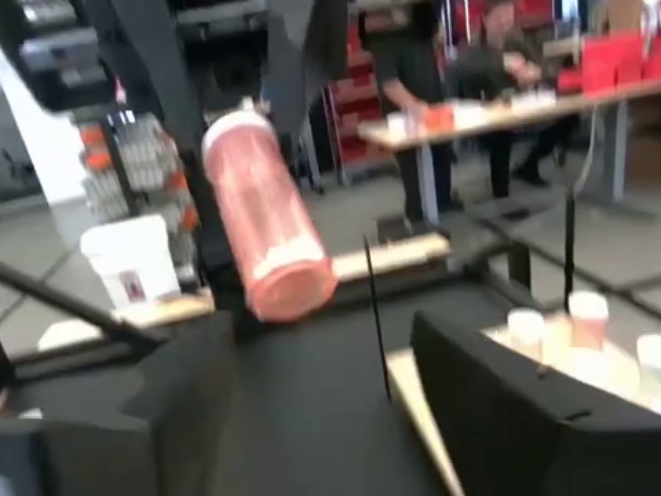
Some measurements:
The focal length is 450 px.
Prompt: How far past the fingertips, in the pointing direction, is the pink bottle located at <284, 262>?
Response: Projected onto the approach axis, the distance from the fingertips to the pink bottle located at <284, 262> comes to 11 millimetres.

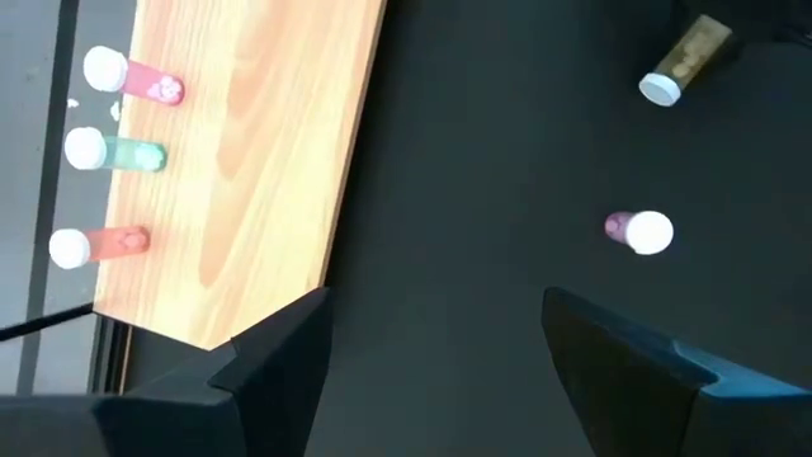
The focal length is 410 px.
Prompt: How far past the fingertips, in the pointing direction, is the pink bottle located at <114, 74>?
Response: Projected onto the approach axis, the distance from the fingertips to the pink bottle located at <114, 74> comes to 190 millimetres.

